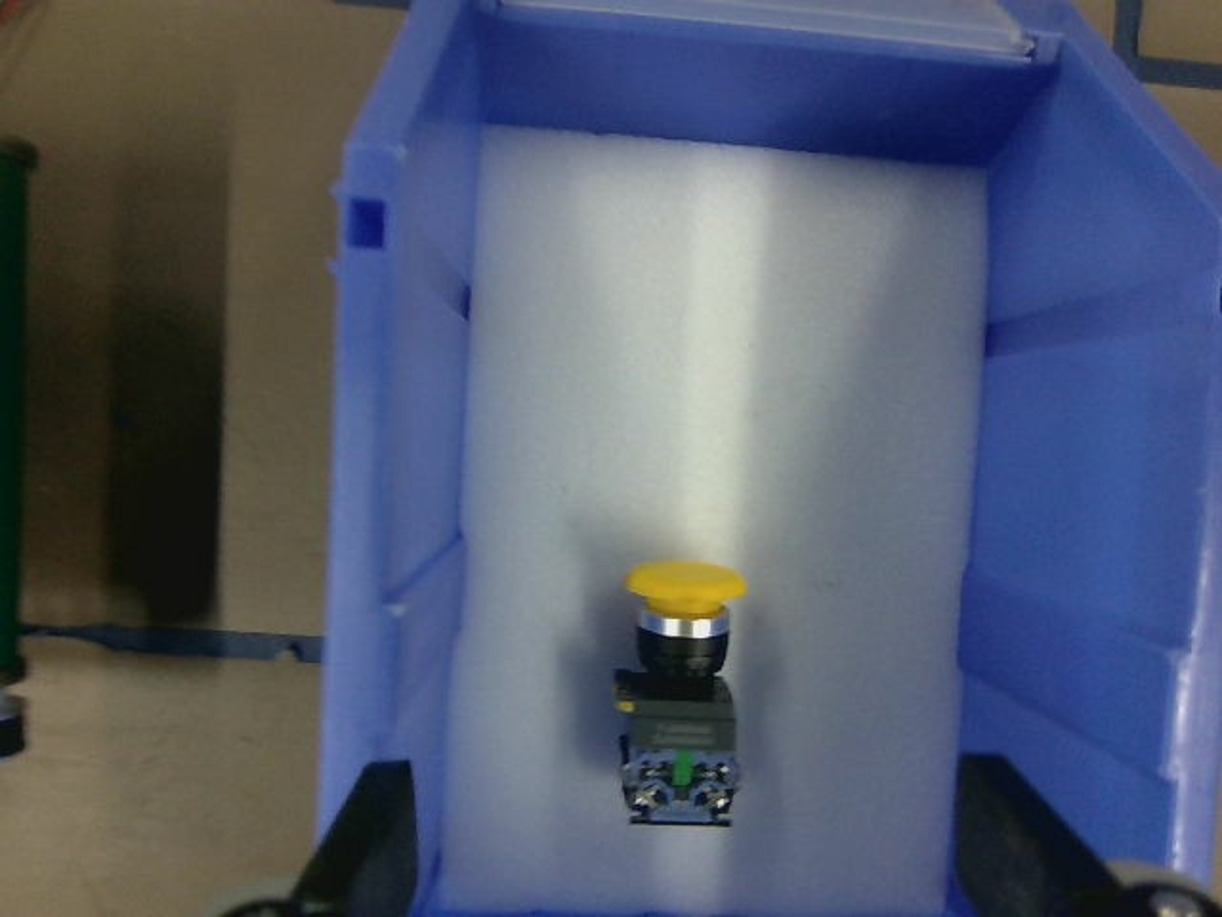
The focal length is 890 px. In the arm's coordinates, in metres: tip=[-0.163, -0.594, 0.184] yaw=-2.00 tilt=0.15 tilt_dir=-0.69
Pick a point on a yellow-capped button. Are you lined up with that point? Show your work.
Yellow-capped button: at (676, 587)
Spot straight below the gripper: (639, 653)
Error right in the image ≈ 0.012 m
Error up in the image ≈ 0.020 m
Image right, in the arm's axes = (cos(yaw), sin(yaw)) = (cos(-2.00), sin(-2.00)) = (-0.416, -0.909)
Image up, in the arm's axes = (-sin(yaw), cos(yaw)) = (0.909, -0.416)
Move = error right × image right + error up × image up = 0.012 × (-0.416, -0.909) + 0.020 × (0.909, -0.416) = (0.013, -0.019) m
New position = tip + move = (-0.163, -0.594) + (0.013, -0.019) = (-0.150, -0.613) m
Length of the move = √(0.013² + (-0.019)²) = 0.023 m
Lined up (within 0.02 m)? 0.023 ≥ 0.02, so no
